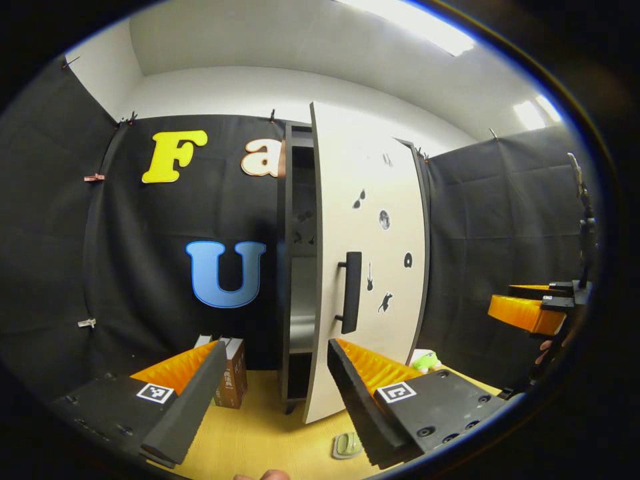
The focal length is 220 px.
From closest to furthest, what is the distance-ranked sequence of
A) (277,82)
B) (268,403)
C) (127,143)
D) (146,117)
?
(268,403) → (127,143) → (146,117) → (277,82)

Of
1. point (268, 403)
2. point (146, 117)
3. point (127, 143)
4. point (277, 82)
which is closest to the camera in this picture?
point (268, 403)

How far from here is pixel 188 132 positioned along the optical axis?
0.760m

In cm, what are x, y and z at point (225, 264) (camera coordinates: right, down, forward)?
(-38.5, 11.4, 80.3)

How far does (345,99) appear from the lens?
3.740 ft

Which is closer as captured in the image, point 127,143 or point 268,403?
point 268,403

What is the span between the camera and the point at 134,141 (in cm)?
61.6

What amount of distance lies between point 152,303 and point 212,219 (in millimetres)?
483

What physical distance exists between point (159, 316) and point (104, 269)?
332 mm

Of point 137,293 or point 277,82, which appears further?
point 277,82

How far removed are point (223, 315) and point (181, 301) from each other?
19.1 cm

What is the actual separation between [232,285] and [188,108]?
1.090 metres

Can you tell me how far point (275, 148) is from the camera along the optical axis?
93.2 cm

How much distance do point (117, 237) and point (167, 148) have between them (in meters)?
0.512

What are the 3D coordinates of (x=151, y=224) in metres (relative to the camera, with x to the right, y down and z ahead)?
(-0.676, -0.078, 0.668)

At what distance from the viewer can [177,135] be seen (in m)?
0.731

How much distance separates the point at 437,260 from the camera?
1229 mm

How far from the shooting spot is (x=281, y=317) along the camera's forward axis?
488 millimetres

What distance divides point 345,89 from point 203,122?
1.024 metres

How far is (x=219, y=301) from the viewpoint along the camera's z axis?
77.6 centimetres

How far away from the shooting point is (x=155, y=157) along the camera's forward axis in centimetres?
67.7

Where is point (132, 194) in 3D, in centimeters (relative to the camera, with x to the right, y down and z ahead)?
(-76.9, -23.1, 61.6)
